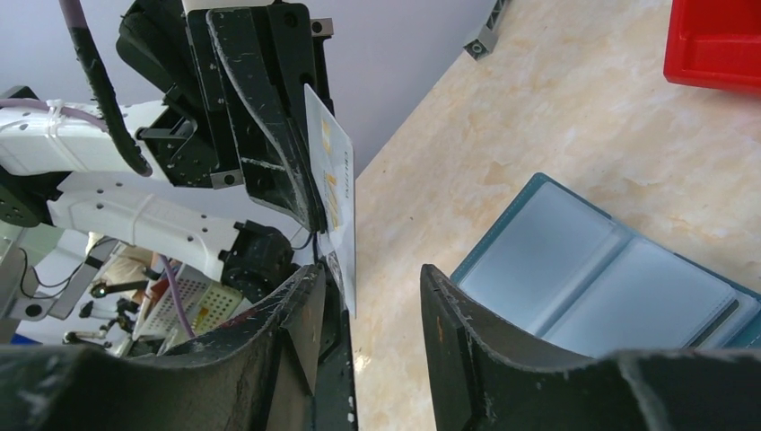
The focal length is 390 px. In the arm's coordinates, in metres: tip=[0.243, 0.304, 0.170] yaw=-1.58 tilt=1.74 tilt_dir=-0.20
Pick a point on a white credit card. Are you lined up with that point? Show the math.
White credit card: at (331, 152)
Going straight down, the gripper lands at: (587, 413)
Error right in the picture ~ 0.022 m, ignoring height (the point only appears left of the landing spot because of the viewpoint)
Error up in the picture ~ 0.018 m
Picture right, in the arm's axes = (cos(yaw), sin(yaw)) = (cos(-1.58), sin(-1.58)) = (-0.009, -1.000)
Picture up, in the arm's axes = (-sin(yaw), cos(yaw)) = (1.000, -0.009)
Move = error right * picture right + error up * picture up = 0.022 * (-0.009, -1.000) + 0.018 * (1.000, -0.009) = (0.018, -0.022) m
Target = tip + move = (0.243, 0.304) + (0.018, -0.022) = (0.261, 0.282) m
Distance to move = sqrt(0.018**2 + (-0.022)**2) = 0.028 m
Lined up (within 0.02 m)? 0.028 >= 0.02, so no
